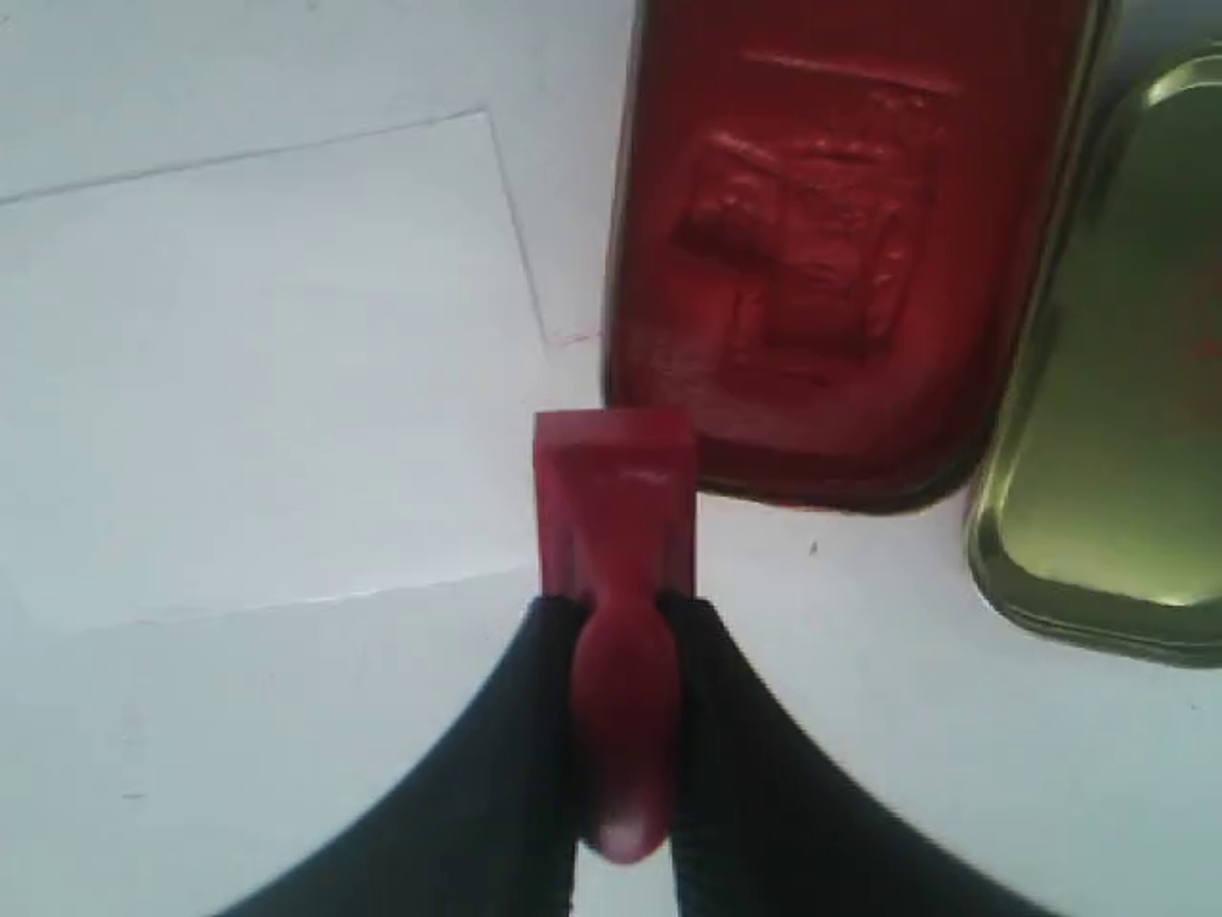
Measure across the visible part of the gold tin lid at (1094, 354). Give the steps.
Physical span ≈ 13.6 cm
Edges: (1094, 46), (1094, 648)
Span in pixels = 648 - 46 = 602 px
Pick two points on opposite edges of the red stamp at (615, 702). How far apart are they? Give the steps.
Physical span ≈ 5.1 cm
Edges: (615, 409), (615, 862)
Span in pixels = 862 - 409 = 453 px
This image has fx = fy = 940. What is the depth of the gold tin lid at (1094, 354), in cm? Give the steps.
Distance from the camera = focal length × physical span / span in pixels = 940 × 13.6 / 602 = 21.2 cm
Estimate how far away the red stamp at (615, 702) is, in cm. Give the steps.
Distance from the camera = focal length × physical span / span in pixels = 940 × 5.1 / 453 = 10.6 cm
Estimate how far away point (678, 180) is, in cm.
18.9
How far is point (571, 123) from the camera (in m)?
0.20
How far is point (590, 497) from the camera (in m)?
0.11
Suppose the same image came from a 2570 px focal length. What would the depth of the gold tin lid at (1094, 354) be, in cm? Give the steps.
Distance from the camera = focal length × physical span / span in pixels = 2570 × 13.6 / 602 = 58.1 cm
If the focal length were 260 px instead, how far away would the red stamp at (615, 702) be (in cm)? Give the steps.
Distance from the camera = focal length × physical span / span in pixels = 260 × 5.1 / 453 = 2.9 cm
